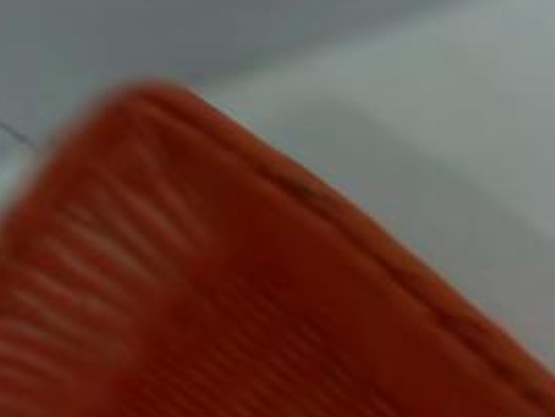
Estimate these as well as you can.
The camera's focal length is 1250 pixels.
- depth from camera for the spot at pixel column 164, row 335
Report lengths in centimetres.
- 57.7cm
- Distance of the spot at pixel column 432, row 294 from the lens? Report lengths in centimetres.
- 40.6cm
- Is the spot at pixel column 174, row 193 more distant from the camera than 100cm? Yes or no?
- no
- In this picture, how far from the camera is the spot at pixel column 112, row 246? Report lengths in centimetres.
- 55.7cm
